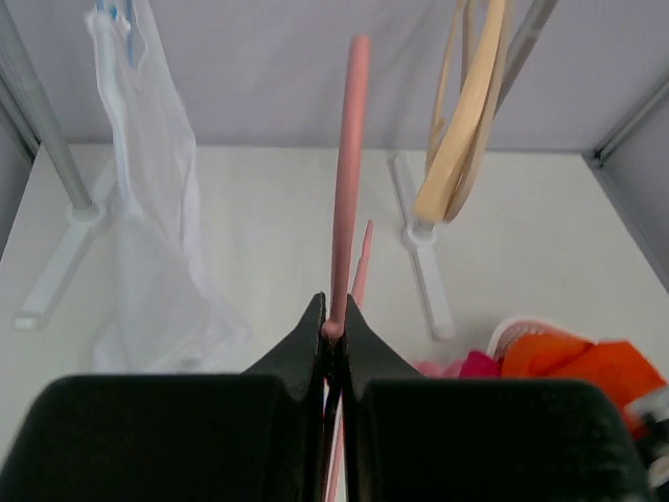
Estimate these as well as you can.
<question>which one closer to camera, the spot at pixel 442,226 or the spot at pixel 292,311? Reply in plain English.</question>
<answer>The spot at pixel 292,311 is closest.</answer>
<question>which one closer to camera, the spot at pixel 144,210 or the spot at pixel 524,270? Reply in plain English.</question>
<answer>The spot at pixel 144,210 is closest.</answer>
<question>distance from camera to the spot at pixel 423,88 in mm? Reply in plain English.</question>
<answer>Around 736 millimetres.</answer>
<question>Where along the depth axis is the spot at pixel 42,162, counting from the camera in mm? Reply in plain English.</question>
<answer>About 673 millimetres from the camera.</answer>
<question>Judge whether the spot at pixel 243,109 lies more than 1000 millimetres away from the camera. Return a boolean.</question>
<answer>false</answer>
